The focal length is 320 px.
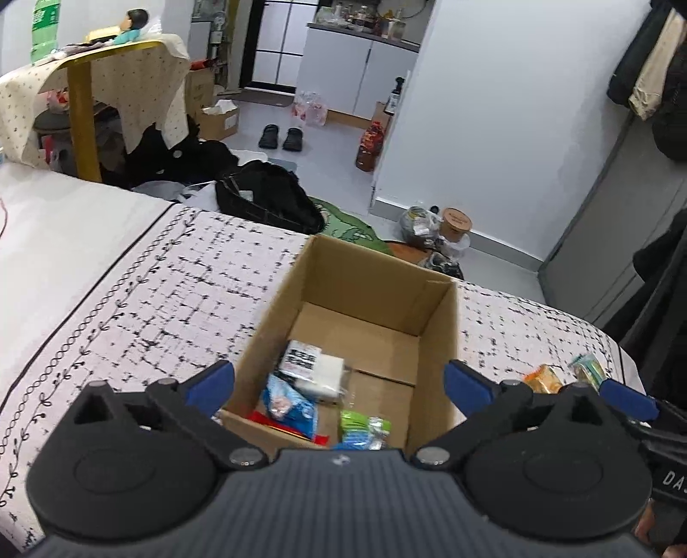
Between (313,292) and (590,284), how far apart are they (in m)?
1.24

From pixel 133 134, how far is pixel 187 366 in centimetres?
104.0

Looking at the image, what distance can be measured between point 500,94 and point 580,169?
0.50 metres

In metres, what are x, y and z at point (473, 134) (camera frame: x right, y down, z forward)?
(0.537, -0.609, 1.099)

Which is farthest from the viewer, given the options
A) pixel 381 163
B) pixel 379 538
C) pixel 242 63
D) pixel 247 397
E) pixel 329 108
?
pixel 242 63

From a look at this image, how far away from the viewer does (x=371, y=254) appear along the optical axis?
0.32 metres

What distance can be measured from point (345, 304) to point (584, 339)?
40.5cm

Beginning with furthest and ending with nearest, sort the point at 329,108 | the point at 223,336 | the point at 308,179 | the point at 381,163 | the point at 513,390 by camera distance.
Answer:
the point at 329,108 > the point at 308,179 > the point at 381,163 > the point at 223,336 > the point at 513,390

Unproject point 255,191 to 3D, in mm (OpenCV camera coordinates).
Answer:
(-267, -298, 954)

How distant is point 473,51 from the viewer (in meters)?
0.87

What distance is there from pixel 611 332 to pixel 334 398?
0.71m

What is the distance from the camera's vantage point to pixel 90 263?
0.34 metres

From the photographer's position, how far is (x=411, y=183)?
131.8cm

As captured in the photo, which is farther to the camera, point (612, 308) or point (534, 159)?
point (534, 159)

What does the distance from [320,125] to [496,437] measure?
2362 millimetres

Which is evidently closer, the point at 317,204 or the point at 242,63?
the point at 317,204

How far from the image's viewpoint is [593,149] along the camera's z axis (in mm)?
951

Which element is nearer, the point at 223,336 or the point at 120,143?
the point at 223,336

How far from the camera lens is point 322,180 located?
1.54 metres

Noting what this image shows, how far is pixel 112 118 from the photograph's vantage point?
3.475ft

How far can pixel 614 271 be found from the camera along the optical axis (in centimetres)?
88.0

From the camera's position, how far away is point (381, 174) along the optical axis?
1342mm

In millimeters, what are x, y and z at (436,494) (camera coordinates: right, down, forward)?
(18, 38, 48)
